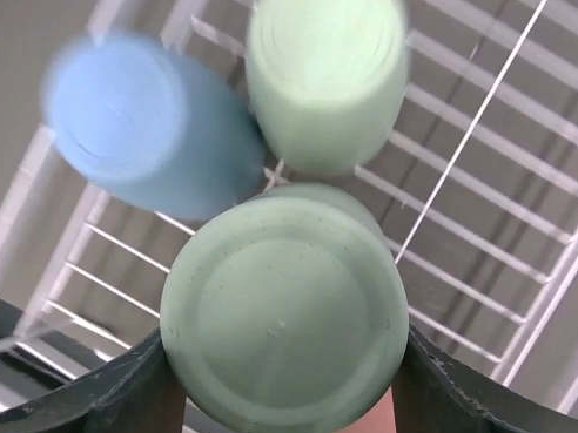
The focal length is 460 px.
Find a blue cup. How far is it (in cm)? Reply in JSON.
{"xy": [146, 121], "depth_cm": 16.0}
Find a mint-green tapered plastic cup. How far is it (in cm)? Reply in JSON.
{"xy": [284, 313], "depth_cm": 11.1}
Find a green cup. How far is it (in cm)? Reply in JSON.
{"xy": [326, 41], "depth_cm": 15.4}
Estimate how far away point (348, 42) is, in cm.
15.3
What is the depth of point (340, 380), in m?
0.11
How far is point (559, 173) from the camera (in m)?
0.30
